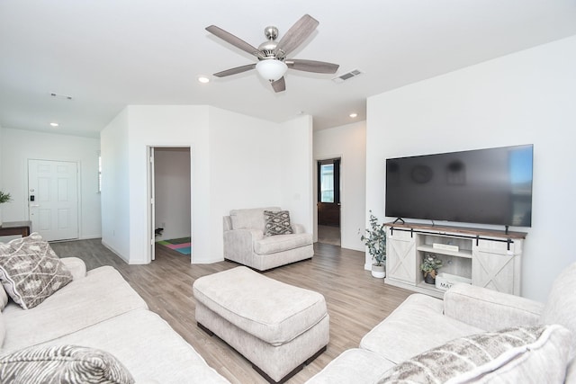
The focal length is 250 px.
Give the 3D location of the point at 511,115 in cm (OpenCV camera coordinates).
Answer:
(243, -83, 277)

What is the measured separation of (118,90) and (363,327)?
4341mm

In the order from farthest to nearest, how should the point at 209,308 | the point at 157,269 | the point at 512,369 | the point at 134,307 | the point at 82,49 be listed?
1. the point at 157,269
2. the point at 82,49
3. the point at 209,308
4. the point at 134,307
5. the point at 512,369

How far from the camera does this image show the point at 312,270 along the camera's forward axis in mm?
4027

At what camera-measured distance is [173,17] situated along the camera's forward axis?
212 cm

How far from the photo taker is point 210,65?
9.59ft

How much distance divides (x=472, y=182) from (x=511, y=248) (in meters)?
0.75

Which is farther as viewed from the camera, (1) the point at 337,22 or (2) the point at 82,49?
(2) the point at 82,49

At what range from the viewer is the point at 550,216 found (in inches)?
101

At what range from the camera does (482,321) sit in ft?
4.92

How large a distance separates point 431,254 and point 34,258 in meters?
4.02

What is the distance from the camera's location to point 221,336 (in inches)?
78.9

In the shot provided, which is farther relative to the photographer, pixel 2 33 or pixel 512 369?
pixel 2 33

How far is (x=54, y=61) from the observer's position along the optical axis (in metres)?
2.84

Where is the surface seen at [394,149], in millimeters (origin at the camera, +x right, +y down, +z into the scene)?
(1534, -608, 3668)

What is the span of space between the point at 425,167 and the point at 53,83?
197 inches

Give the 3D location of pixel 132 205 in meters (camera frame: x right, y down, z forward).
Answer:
(-2.67, 0.23, 4.38)

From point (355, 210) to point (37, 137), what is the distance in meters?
7.63

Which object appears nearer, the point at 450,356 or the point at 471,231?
the point at 450,356

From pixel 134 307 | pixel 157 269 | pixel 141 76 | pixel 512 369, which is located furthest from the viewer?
pixel 157 269

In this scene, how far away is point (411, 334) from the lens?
136 cm

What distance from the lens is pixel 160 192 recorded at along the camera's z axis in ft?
21.7

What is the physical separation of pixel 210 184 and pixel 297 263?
204 cm
